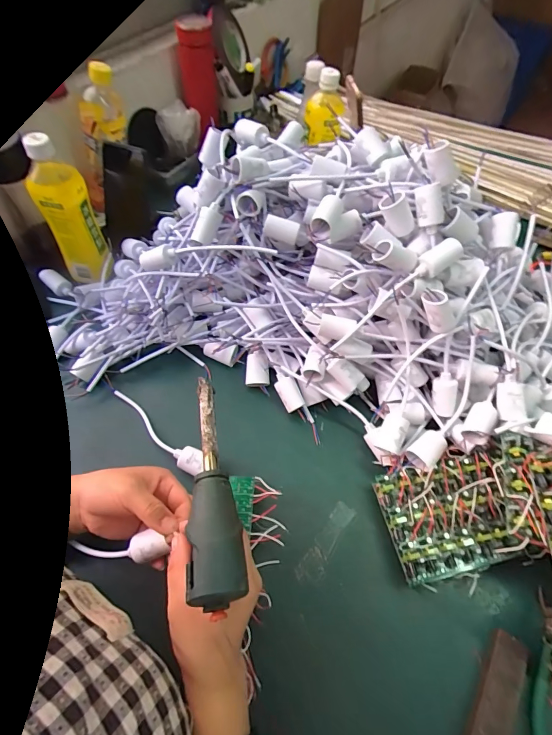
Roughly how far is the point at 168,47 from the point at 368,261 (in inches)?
24.40

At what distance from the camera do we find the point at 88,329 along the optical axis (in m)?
0.53

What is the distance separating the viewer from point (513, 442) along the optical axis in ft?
1.34

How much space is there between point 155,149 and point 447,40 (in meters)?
2.17

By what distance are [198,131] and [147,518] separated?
2.527 feet

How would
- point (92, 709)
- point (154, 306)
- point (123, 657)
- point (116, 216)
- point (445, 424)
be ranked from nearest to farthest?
point (92, 709), point (123, 657), point (445, 424), point (154, 306), point (116, 216)

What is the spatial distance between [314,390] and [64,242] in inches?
16.90

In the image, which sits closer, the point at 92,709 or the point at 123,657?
the point at 92,709

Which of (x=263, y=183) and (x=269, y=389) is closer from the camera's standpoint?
(x=263, y=183)

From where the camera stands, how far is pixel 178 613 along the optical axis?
29.3 centimetres

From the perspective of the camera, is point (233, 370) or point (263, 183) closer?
point (263, 183)

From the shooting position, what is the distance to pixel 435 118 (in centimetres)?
98.2

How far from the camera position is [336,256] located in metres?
0.47

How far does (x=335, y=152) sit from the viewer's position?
546 mm

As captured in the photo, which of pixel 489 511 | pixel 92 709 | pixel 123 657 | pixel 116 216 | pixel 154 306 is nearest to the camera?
pixel 92 709

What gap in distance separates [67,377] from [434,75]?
2424mm

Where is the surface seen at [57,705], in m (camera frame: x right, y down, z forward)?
(-0.118, 0.183, 0.205)

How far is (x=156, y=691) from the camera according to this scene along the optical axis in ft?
0.80

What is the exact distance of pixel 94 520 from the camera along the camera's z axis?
35.9 cm

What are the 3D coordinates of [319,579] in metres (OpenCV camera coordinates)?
(0.047, 0.231, 0.412)

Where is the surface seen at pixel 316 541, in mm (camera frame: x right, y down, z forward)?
(46, 199, 434)

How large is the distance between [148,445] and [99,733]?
0.39 metres

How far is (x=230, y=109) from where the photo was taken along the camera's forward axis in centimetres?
86.1
